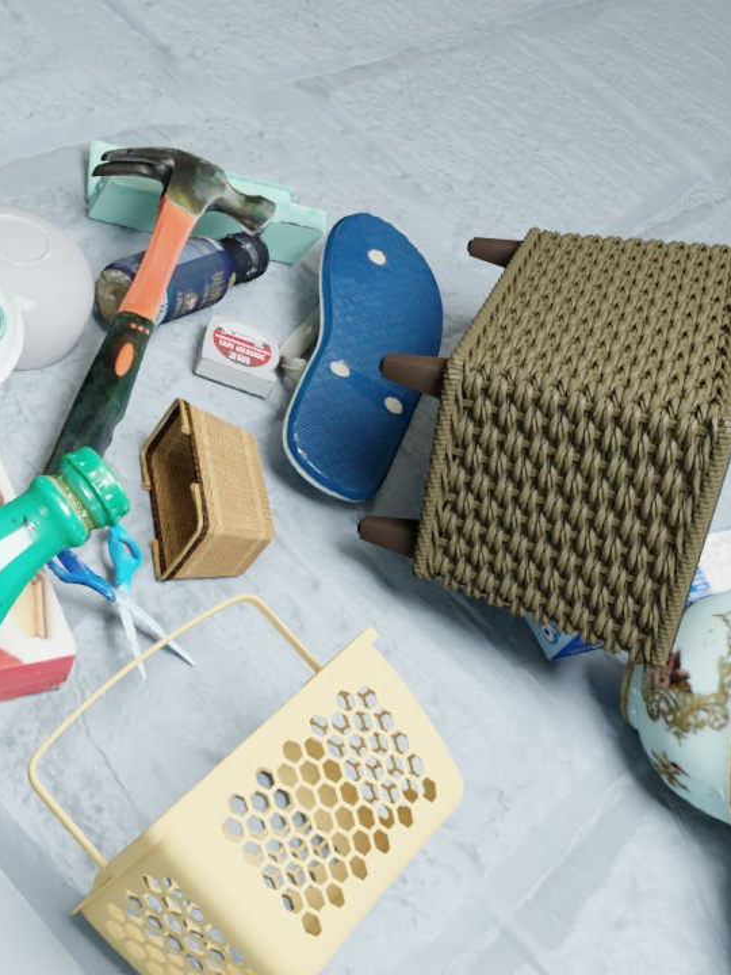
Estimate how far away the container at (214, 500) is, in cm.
81.2
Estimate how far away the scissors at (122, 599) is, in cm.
74.0
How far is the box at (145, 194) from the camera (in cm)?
102.2
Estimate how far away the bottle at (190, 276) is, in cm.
95.3
